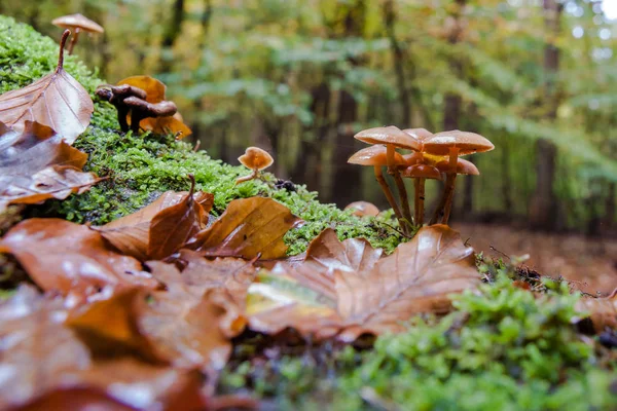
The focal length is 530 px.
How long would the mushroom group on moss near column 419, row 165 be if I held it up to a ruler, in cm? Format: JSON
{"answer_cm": 6.5}
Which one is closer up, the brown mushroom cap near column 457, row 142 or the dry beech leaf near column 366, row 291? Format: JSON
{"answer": "dry beech leaf"}
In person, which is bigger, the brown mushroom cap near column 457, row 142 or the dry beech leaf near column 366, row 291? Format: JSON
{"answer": "dry beech leaf"}
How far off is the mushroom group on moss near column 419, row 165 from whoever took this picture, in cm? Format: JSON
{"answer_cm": 23.8}
